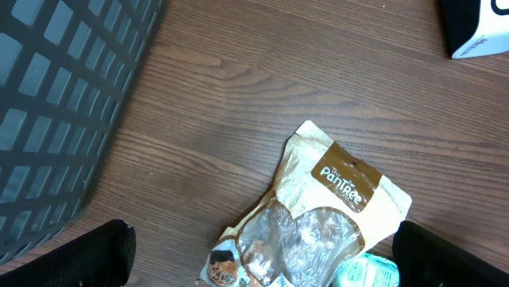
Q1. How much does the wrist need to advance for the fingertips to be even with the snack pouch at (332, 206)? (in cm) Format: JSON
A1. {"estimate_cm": 15.6}

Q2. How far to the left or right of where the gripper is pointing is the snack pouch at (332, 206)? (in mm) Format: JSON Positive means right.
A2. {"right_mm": 86}

